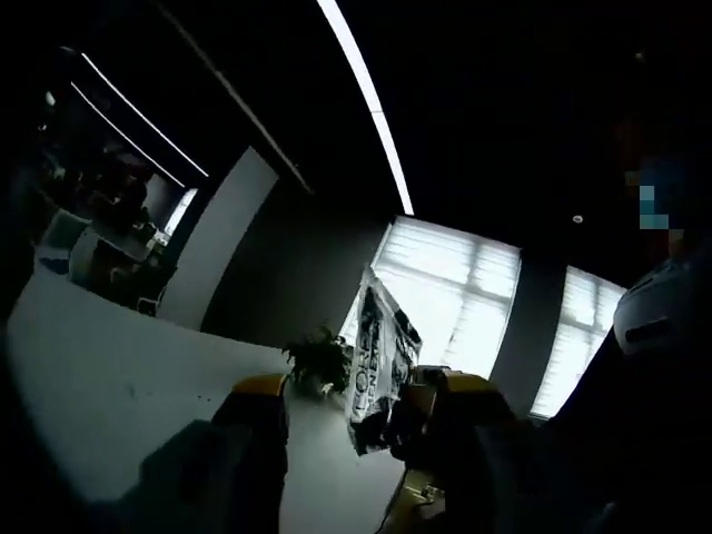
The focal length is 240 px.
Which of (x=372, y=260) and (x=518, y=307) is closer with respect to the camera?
(x=518, y=307)

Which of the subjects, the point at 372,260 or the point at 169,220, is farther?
the point at 169,220

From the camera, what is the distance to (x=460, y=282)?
2491 mm

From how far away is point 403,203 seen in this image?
245.4 cm

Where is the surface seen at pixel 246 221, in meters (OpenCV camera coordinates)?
(-1.538, -0.606, 2.875)

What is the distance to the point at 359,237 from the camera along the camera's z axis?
10.106ft

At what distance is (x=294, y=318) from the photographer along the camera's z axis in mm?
2887

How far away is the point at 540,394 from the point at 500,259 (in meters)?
1.642

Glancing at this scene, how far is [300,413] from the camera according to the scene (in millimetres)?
783

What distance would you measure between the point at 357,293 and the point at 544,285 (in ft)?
7.355

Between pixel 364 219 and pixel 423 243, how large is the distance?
2.868 ft

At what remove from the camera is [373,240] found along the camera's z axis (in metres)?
3.005

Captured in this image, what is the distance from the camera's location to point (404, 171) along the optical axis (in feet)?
6.647

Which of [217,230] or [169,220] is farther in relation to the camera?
[169,220]

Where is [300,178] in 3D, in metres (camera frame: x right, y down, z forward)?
(-0.839, -1.251, 3.094)

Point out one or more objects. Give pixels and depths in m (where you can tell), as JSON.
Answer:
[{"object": "white bench", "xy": [134, 384]}, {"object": "bright windows", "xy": [445, 300]}, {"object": "potted plant", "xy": [317, 358], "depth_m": 1.065}]

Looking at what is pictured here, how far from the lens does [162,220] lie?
4.748 m

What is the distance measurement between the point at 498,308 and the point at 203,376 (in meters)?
2.618
